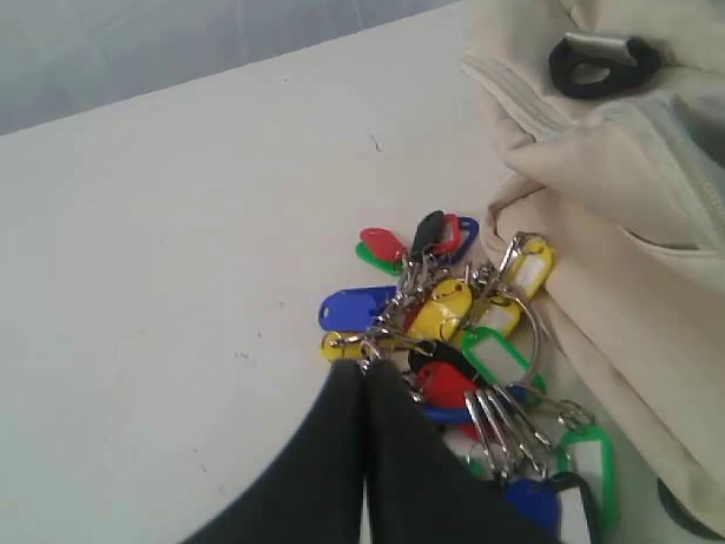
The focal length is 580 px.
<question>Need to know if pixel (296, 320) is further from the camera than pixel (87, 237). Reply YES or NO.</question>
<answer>NO</answer>
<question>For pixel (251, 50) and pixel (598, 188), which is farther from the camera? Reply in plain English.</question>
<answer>Of pixel (251, 50) and pixel (598, 188), the more distant from the viewpoint is pixel (251, 50).</answer>
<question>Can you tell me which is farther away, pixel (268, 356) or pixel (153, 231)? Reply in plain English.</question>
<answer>As for pixel (268, 356) and pixel (153, 231), the farther away is pixel (153, 231).</answer>
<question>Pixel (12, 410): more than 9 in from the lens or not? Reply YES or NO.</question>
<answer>YES</answer>
